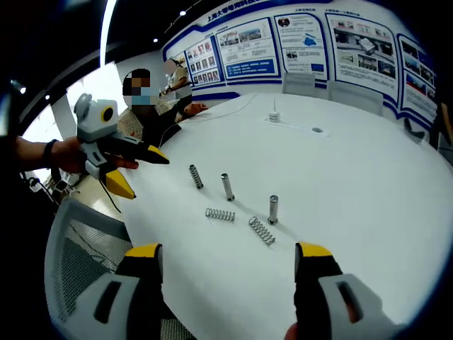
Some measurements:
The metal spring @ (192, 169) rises 5 centimetres from the table.
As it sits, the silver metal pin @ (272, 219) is 6 centimetres tall.
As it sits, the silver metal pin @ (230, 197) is 6 centimetres tall.
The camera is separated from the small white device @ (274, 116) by 50 centimetres.
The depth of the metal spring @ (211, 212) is 26 centimetres.
